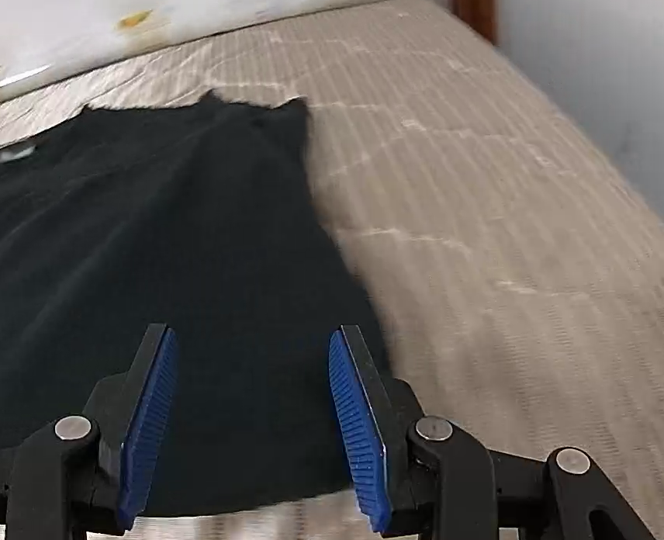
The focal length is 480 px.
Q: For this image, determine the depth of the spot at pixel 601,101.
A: 396 millimeters
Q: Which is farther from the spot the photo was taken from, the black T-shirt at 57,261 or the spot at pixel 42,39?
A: the spot at pixel 42,39
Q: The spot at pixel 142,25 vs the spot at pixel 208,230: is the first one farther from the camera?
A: yes
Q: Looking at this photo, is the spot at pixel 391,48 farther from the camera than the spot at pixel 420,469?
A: yes
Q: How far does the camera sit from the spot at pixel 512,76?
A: 377 millimeters
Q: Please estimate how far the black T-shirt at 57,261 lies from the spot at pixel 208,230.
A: 92 millimeters
